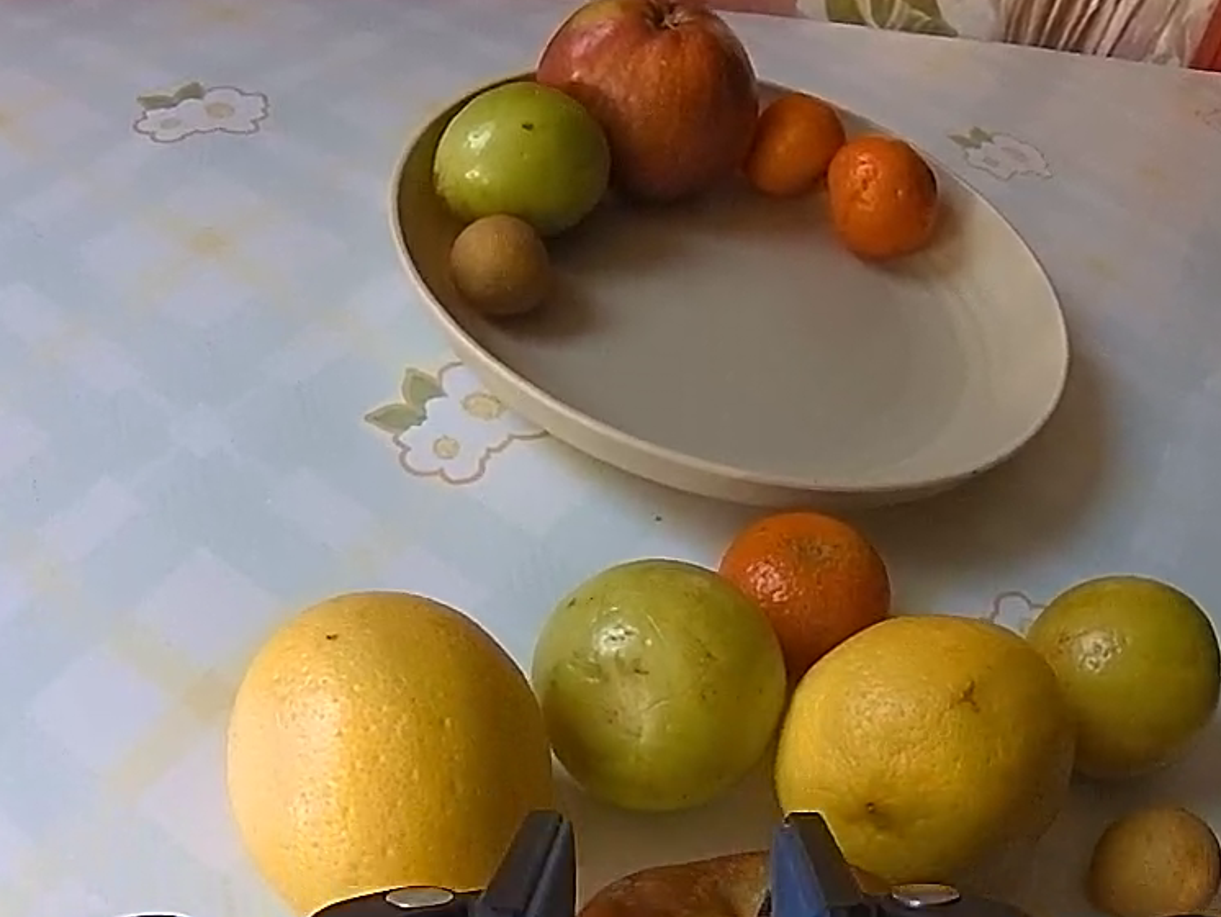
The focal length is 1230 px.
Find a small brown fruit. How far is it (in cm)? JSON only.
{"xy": [500, 262], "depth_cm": 31.0}
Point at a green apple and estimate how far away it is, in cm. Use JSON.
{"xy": [521, 156], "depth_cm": 31.8}
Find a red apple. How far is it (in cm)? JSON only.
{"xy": [652, 90], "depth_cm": 33.8}
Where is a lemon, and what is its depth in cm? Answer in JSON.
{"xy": [922, 740], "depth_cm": 20.6}
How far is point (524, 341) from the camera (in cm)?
32.0
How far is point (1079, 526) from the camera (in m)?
0.333
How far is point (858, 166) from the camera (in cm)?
36.2
